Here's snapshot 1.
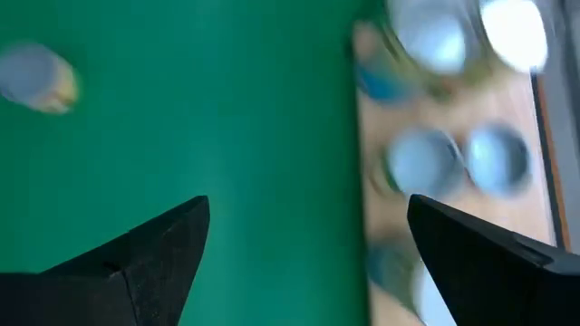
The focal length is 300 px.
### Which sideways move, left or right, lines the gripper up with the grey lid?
left

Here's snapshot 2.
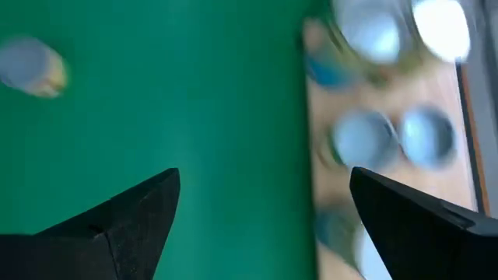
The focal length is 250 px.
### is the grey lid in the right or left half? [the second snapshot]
left

